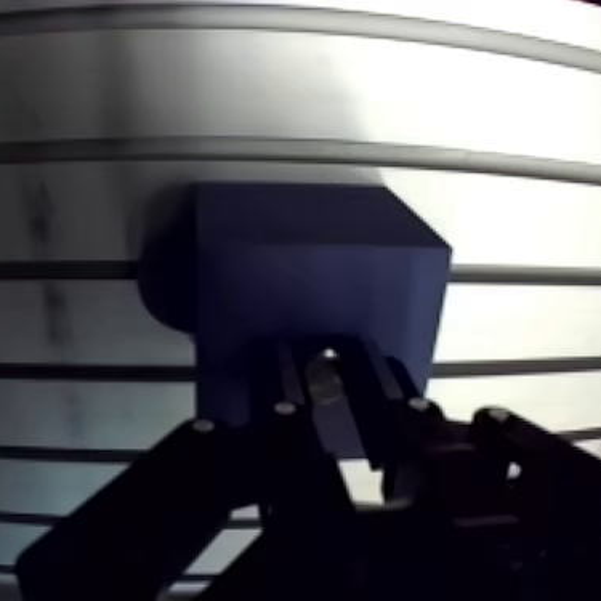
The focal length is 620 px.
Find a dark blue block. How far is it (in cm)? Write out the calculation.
Location: (321, 258)
Opposite edges: (197, 304), (441, 301)
Apparent size = √((441 − 197)² + (304 − 301)²) = 244 px
Physical size ≈ 7.3 cm
Distance = focal length × physical size ÷ apparent size = 620 × 7.3 ÷ 244 = 18.5 cm
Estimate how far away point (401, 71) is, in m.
0.211
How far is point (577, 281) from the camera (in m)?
0.258
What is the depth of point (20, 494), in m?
0.305
